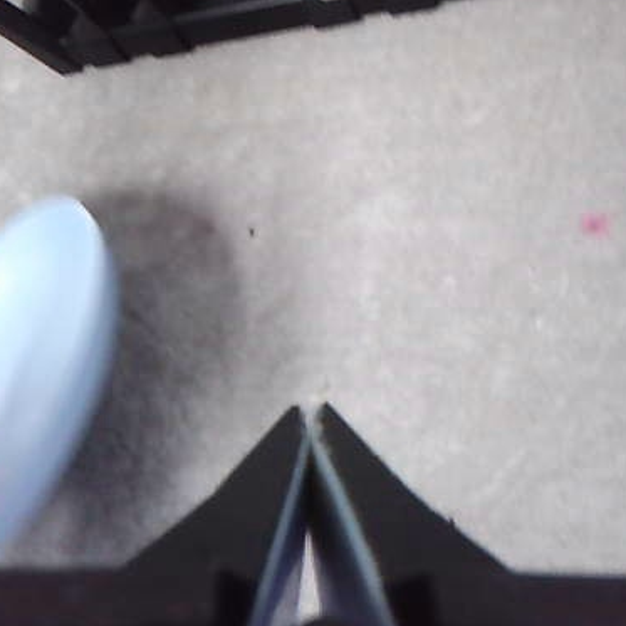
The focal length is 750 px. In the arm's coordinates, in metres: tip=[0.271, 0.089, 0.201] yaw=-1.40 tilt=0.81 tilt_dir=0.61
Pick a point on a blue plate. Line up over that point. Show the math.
Blue plate: pixel (7, 368)
Where the gripper would land: (504, 496)
Error right in the image ~ -0.225 m
Error up in the image ~ 0.060 m
Image right, in the arm's axes = (cos(yaw), sin(yaw)) = (cos(-1.40), sin(-1.40)) = (0.170, -0.985)
Image up, in the arm's axes = (-sin(yaw), cos(yaw)) = (0.985, 0.170)
Move = error right * image right + error up * image up = -0.225 * (0.170, -0.985) + 0.060 * (0.985, 0.170) = (0.021, 0.232) m
New position = tip + move = (0.271, 0.089) + (0.021, 0.232) = (0.292, 0.321) m
Distance to move = sqrt(0.021**2 + 0.232**2) = 0.233 m
Lined up already (within 0.02 m)? 0.233 >= 0.02, so no
